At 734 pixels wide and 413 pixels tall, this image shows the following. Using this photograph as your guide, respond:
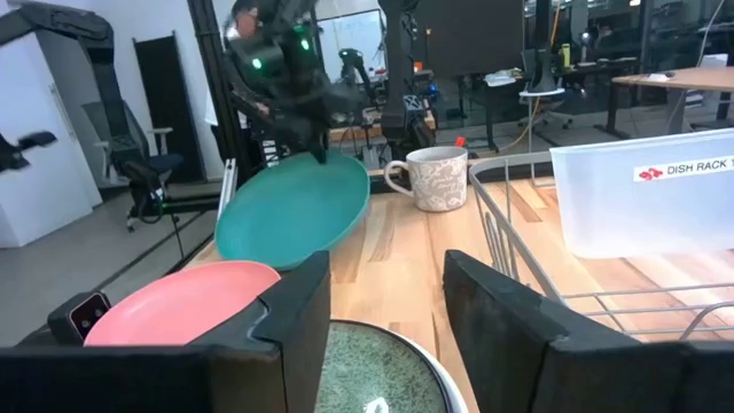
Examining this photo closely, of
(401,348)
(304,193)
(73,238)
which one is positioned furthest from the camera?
(73,238)

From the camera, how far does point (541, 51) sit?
3.754 meters

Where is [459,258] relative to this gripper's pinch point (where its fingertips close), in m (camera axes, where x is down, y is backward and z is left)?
(-0.004, 0.009, -0.014)

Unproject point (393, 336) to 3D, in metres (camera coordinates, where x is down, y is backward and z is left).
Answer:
(0.109, -0.311, -0.023)

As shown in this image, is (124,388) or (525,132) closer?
(124,388)

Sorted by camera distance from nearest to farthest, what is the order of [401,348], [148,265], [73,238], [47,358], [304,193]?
[47,358], [401,348], [304,193], [148,265], [73,238]

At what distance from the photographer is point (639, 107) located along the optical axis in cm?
381.9

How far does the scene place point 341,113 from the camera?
0.563 m

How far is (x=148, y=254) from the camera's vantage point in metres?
2.903

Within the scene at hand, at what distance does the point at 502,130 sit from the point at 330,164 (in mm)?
3963

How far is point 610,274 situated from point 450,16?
4.017 metres

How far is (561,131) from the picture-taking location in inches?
164.98

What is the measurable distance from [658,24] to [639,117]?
87.2 cm

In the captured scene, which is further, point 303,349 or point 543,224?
point 543,224

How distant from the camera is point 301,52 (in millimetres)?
526

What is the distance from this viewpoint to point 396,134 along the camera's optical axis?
2.366ft

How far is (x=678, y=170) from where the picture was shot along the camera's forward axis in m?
0.301

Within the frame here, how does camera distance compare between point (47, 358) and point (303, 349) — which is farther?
point (303, 349)

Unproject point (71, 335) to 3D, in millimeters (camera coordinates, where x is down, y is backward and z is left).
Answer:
(135, -384, 305)

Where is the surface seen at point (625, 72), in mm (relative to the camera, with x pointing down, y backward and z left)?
(-1310, -3658, -2567)

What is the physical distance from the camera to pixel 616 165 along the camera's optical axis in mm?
306

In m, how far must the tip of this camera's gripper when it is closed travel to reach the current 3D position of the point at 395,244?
0.436

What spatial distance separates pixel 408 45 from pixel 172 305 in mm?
565

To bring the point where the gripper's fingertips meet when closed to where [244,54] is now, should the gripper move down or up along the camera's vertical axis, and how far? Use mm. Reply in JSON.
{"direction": "up", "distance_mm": 217}

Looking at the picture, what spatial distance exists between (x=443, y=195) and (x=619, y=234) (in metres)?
0.311

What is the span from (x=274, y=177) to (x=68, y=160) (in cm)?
417.3

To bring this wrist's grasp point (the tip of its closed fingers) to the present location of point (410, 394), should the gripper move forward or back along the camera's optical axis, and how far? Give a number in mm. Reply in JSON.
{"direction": "forward", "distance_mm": 156}
